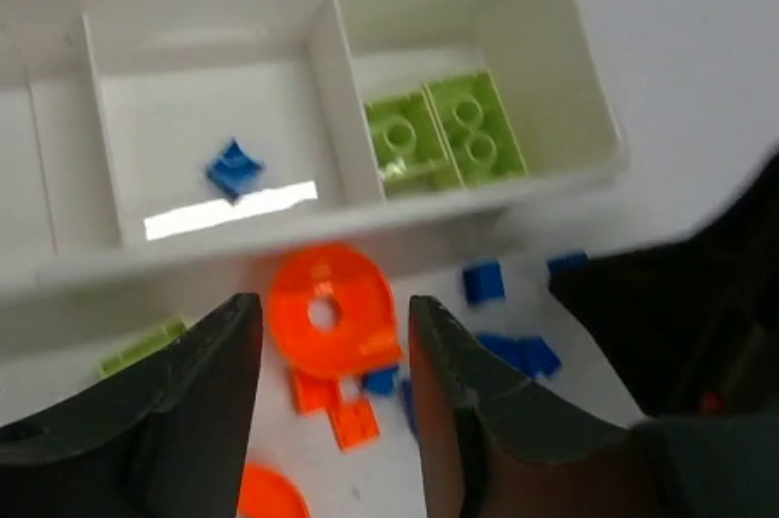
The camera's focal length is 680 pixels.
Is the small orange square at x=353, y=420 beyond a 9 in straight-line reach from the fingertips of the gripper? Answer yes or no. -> no
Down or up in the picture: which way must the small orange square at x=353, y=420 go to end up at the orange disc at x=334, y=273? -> up
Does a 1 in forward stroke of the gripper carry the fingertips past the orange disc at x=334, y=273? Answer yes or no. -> no
